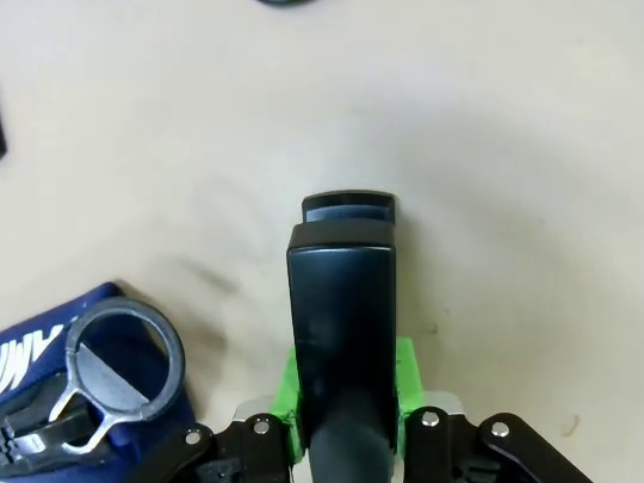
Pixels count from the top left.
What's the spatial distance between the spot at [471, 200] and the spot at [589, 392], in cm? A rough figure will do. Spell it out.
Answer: Nine centimetres.
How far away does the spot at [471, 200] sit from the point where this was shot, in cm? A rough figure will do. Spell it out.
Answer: Fourteen centimetres.
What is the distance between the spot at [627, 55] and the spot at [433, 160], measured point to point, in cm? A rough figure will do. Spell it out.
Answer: Nine centimetres.
